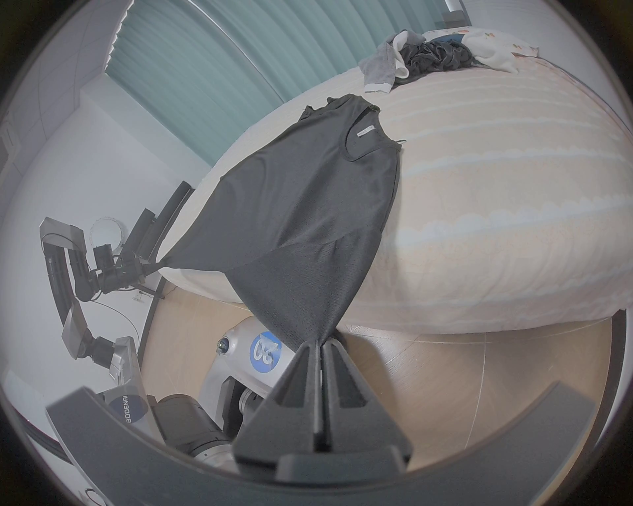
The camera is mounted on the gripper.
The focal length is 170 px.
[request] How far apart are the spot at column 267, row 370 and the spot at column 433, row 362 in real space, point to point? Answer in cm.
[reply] approx. 42.0 centimeters
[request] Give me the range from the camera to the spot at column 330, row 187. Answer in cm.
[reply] approx. 21.1 centimeters
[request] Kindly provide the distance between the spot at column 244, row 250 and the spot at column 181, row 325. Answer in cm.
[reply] approx. 153.6 centimeters
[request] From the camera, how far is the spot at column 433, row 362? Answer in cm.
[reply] approx. 35.2 centimeters
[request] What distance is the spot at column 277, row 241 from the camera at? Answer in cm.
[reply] approx. 21.1 centimeters
